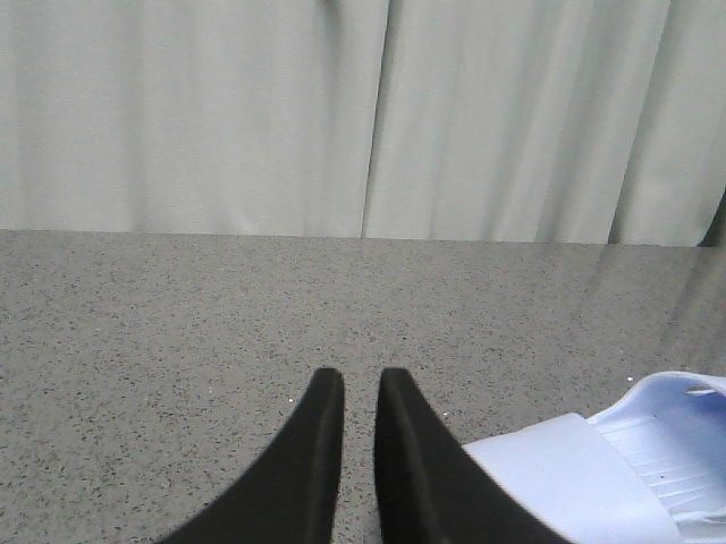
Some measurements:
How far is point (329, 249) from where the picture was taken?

25.0 in

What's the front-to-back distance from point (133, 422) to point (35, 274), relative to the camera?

5.4 in

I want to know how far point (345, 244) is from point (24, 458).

16.1 in

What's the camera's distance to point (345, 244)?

26.0 in

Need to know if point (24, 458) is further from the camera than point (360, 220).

no

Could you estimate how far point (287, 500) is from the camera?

2.7 in

